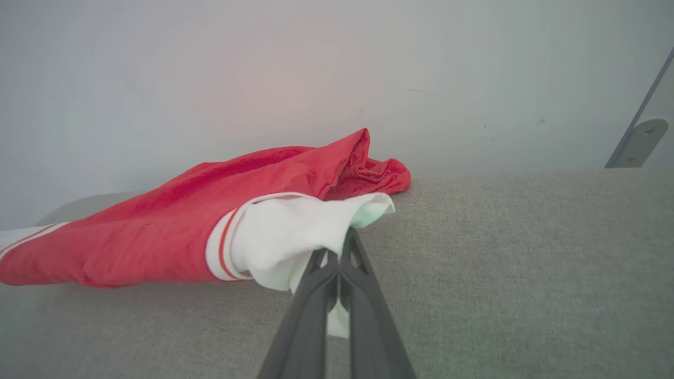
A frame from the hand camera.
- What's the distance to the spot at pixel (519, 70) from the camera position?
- about 29.7cm
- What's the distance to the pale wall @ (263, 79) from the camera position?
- about 35.1cm
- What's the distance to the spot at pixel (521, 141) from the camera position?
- about 36.2cm
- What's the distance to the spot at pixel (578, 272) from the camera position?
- about 17.2cm
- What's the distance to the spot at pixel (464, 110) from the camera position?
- about 34.2cm
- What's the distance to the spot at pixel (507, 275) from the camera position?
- about 18.1cm
